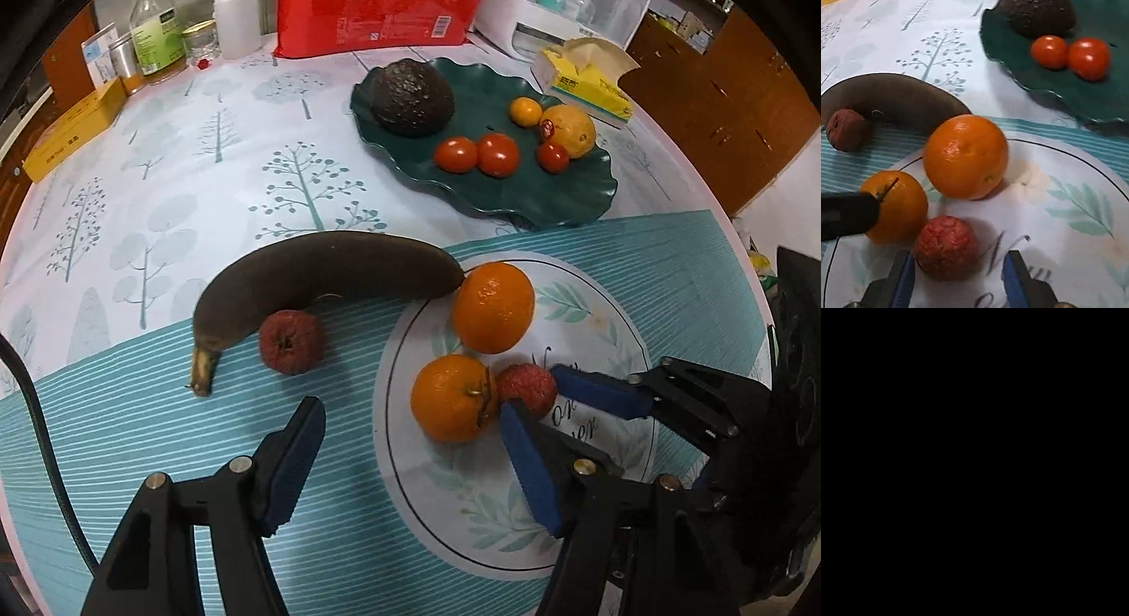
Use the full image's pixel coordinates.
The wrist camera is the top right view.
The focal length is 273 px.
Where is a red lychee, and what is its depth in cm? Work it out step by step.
Location: (945, 248)
Edges: (943, 215), (948, 281)
Apparent size = √((948 - 943)² + (281 - 215)²) = 66 px
Actual size ≈ 3.1 cm
Distance from the camera = focal length × actual size / apparent size = 273 × 3.1 / 66 = 12.8 cm
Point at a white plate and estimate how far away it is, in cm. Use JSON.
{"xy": [1112, 218], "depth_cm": 13.3}
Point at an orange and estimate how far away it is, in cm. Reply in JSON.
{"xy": [894, 206], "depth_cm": 12.7}
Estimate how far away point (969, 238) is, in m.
0.120
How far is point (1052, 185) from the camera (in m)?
0.150
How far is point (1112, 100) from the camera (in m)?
0.166
